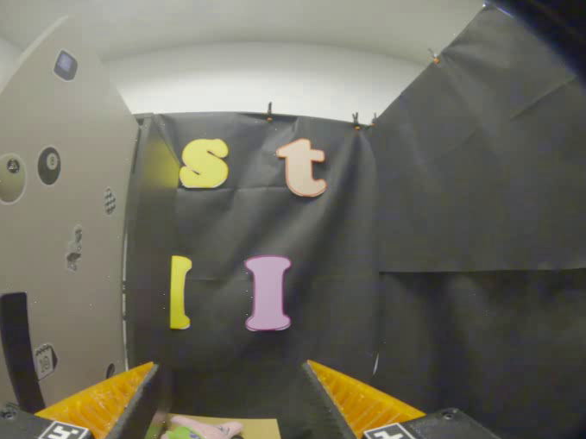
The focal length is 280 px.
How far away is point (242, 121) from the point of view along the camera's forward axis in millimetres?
1154

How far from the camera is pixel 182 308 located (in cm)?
91.3

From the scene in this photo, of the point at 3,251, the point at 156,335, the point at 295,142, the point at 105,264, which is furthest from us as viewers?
the point at 295,142

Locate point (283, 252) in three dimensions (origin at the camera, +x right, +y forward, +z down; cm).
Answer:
(-3.4, 104.6, 13.8)

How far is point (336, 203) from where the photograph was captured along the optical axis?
1.121 metres

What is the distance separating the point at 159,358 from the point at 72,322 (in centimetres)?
41.3

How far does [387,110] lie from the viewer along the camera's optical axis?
1.053 metres

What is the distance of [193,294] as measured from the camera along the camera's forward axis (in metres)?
0.940

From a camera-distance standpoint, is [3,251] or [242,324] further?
[242,324]

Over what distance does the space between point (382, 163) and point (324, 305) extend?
688 mm

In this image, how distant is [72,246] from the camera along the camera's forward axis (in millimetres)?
264

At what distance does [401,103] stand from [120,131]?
0.961 meters

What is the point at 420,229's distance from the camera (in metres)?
0.849

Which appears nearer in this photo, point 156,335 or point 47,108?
point 47,108

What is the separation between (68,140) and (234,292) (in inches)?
33.46

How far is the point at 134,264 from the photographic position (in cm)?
43.1

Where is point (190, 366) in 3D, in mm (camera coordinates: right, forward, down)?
(-363, 863, 626)

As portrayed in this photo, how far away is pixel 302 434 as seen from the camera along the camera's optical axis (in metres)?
0.875

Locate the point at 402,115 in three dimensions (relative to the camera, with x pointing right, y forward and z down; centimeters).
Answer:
(43.0, 94.9, -46.0)

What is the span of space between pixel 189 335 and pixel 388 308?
0.758 meters

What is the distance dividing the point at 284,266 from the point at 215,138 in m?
0.654

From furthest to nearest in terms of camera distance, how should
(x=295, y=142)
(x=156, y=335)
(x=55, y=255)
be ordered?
(x=295, y=142) → (x=156, y=335) → (x=55, y=255)
